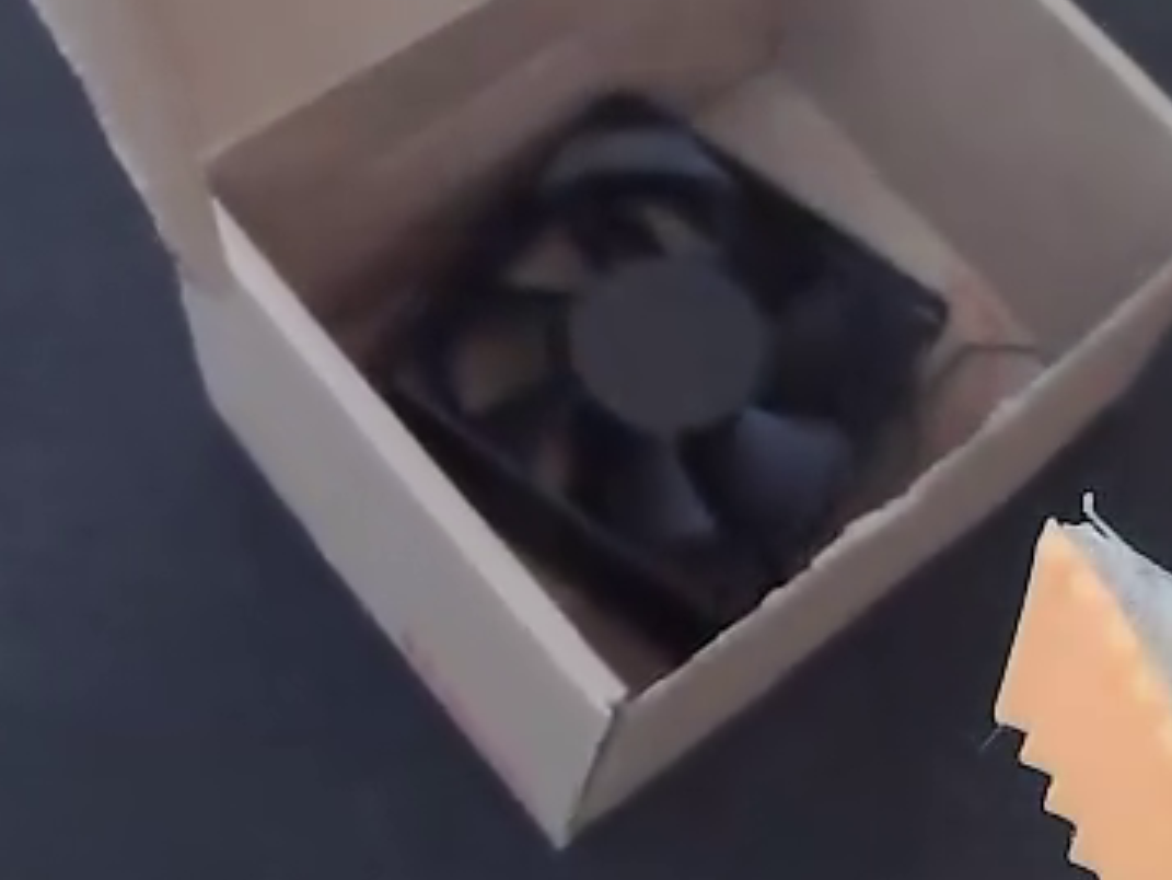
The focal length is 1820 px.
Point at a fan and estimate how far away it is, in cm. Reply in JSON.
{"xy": [661, 366], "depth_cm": 34.8}
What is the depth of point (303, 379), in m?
0.326
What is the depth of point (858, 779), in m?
0.355
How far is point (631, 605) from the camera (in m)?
0.369
